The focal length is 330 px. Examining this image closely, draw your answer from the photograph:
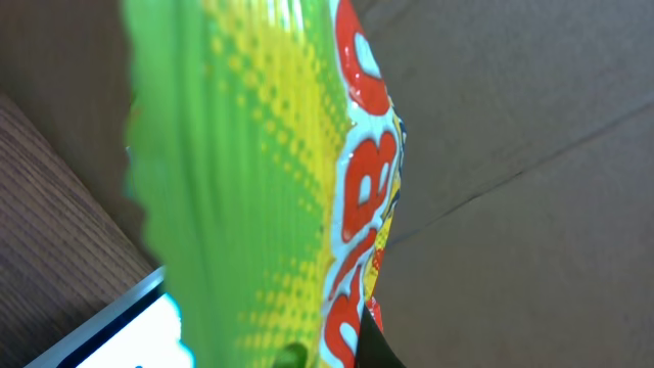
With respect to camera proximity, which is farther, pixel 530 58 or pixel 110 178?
pixel 110 178

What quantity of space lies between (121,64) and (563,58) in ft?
1.019

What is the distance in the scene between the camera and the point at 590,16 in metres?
0.184

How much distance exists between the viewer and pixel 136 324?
0.171m

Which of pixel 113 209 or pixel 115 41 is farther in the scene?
pixel 113 209

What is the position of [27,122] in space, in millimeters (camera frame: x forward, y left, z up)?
(266, 240, 49)

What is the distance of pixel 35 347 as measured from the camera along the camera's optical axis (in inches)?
7.62

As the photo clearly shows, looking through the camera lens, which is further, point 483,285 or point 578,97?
point 483,285

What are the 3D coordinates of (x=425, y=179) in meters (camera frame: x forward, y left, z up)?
(0.230, -0.071, 0.002)

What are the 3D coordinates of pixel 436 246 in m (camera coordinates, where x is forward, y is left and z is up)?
(0.241, -0.082, -0.047)

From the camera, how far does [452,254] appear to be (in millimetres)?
239

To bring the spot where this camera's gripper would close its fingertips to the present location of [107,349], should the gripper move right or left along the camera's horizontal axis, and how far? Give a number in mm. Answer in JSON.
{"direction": "left", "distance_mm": 104}

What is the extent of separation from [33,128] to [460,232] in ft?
1.129

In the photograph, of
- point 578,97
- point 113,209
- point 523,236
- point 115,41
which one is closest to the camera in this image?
point 578,97

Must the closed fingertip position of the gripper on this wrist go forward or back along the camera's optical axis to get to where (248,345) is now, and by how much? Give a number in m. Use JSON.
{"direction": "back", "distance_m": 0.044}

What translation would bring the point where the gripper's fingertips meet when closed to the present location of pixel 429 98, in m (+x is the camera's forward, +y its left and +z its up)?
(0.121, -0.069, 0.089)

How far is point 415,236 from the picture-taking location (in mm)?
243

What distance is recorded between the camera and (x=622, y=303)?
220 millimetres

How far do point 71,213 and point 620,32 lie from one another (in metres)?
0.382

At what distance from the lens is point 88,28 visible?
260 millimetres

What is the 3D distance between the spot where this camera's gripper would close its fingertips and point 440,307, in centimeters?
19.1

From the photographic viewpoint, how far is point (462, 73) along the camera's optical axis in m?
0.207

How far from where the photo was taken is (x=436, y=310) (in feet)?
0.834

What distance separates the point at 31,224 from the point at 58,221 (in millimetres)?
17

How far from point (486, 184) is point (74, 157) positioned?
330 millimetres

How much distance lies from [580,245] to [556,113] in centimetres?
9.0

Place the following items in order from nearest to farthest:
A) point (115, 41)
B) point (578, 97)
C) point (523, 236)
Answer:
point (578, 97) < point (523, 236) < point (115, 41)
